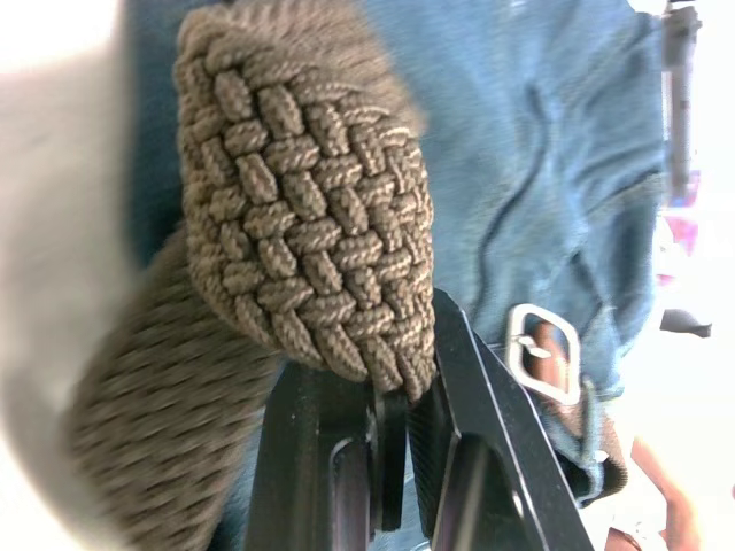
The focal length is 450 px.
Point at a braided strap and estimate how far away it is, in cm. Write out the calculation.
Pixel: (307, 203)
Edges: (299, 58), (315, 366)
Size in the image = √((315 - 299)² + (366 - 58)²) = 308 px
Actual size ≈ 4.1 cm
Distance = focal length × actual size / size in the image = 450 × 4.1 / 308 = 6.0 cm
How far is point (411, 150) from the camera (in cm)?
6.7
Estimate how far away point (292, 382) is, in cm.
6.1
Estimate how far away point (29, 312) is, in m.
0.09
